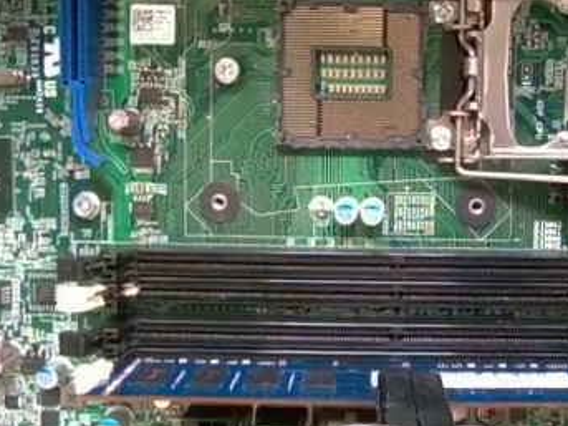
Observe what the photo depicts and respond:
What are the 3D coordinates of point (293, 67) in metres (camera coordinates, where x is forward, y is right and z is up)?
(0.188, 0.003, 0.042)

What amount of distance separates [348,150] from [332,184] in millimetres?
11

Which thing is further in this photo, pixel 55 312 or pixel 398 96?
pixel 55 312

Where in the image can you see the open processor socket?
(355, 73)

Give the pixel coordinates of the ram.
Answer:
(348, 378)

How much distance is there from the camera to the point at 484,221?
186mm

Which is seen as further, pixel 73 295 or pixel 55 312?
pixel 55 312

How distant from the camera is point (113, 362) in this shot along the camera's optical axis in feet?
0.631

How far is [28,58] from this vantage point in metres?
0.199

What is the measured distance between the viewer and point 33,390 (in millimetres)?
209

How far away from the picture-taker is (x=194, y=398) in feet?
0.586

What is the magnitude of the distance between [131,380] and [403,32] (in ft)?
0.403

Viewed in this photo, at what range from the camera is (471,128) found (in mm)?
182

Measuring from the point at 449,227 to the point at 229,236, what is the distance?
0.212 ft

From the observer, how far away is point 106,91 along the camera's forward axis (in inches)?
7.76

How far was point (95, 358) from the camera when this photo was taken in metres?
0.194

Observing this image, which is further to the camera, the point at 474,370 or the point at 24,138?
the point at 24,138

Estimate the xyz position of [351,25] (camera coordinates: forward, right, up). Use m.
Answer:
(0.185, 0.019, 0.054)
